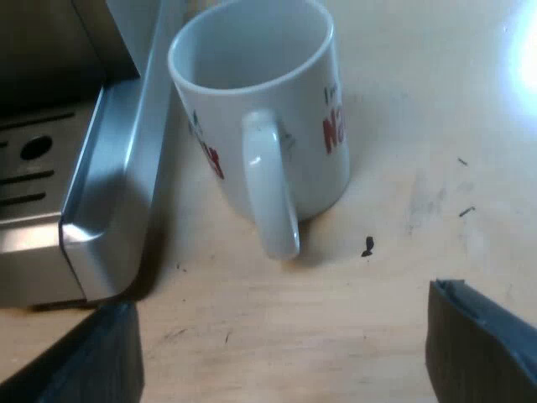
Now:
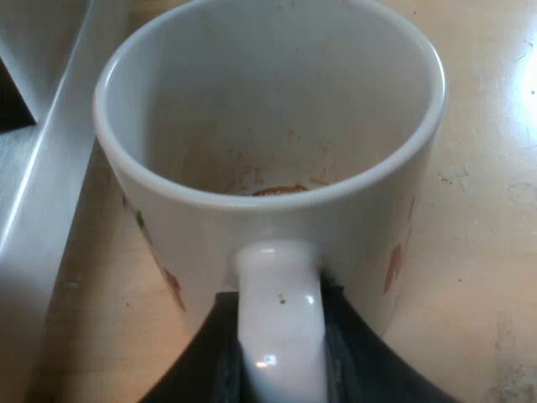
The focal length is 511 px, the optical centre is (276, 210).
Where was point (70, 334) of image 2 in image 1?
[166, 200]
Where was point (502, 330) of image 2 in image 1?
[419, 177]
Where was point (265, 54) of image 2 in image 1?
[268, 22]
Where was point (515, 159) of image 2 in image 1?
[442, 84]
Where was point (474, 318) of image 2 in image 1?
[403, 173]
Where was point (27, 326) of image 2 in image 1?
[147, 183]
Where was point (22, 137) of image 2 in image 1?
[134, 84]
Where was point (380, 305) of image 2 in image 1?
[339, 157]
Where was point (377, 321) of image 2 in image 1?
[340, 170]
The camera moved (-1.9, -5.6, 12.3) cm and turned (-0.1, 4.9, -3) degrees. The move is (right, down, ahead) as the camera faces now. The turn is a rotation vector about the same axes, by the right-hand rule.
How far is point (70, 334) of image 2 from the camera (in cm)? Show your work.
Same point in image 1: (166, 200)
Lens distortion: small
With the camera's turn undone = (166, 200) rotated by (0.1, -4.9, 3) degrees = (120, 192)
Shift in y = 192 - 334 = -142 px
Pixels from centre = 192 - 210 = -18 px
Depth = (focal length * move down - pixels from centre * move ahead) / shift = (511 * (-5.6) - (-18) * 12.3) / (-142) = (-2861.6 - (-221.4)) / (-142) = -2640.2 / (-142) = 18.6 cm
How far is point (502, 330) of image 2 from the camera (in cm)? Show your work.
Same point in image 1: (419, 177)
Lens distortion: small
With the camera's turn undone = (419, 177) rotated by (0.1, -4.9, 3) degrees = (374, 183)
Shift in y = 183 - 330 = -147 px
Pixels from centre = 183 - 210 = -27 px
Depth = (focal length * move down - pixels from centre * move ahead) / shift = (511 * (-5.6) - (-27) * 12.3) / (-147) = (-2861.6 - (-332.1)) / (-147) = -2529.5 / (-147) = 17.2 cm
